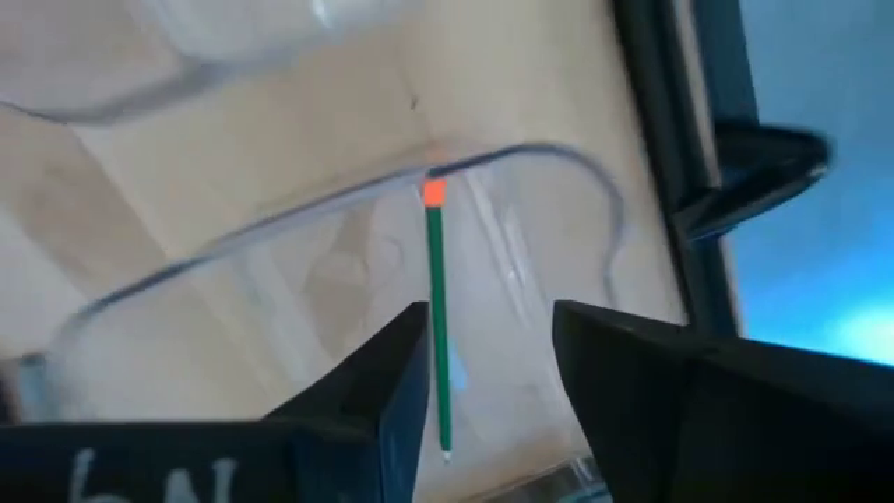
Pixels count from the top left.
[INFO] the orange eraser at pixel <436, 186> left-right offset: left: 0.015 meters
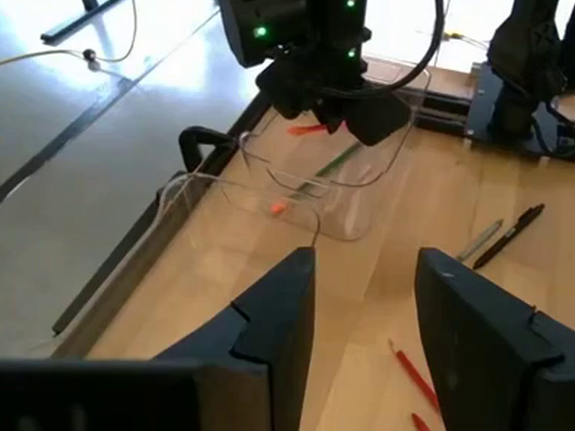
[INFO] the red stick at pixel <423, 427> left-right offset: right: 0.078 meters
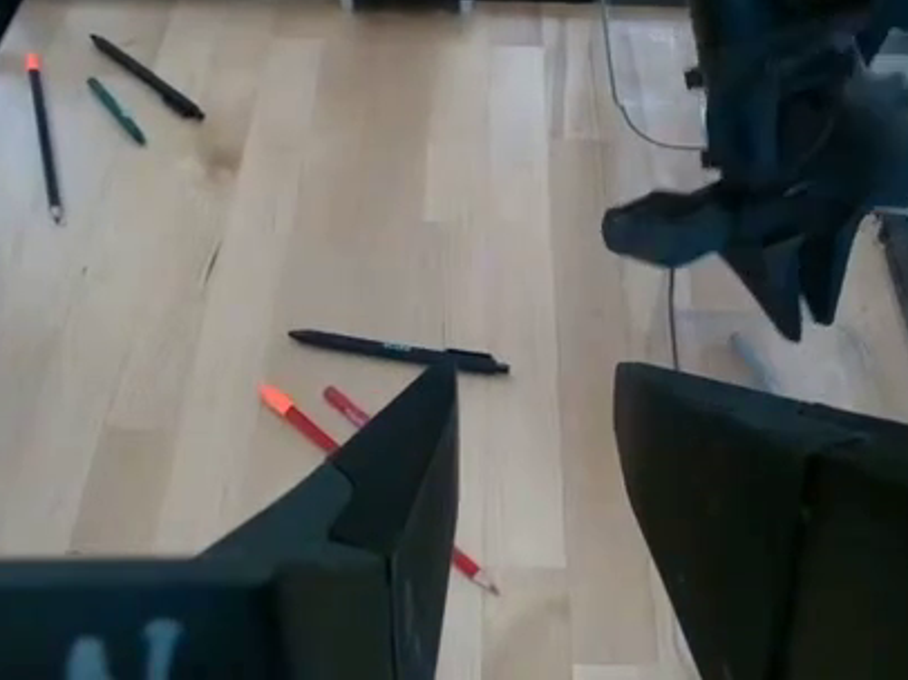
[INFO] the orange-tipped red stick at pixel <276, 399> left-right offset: left: 0.135 meters
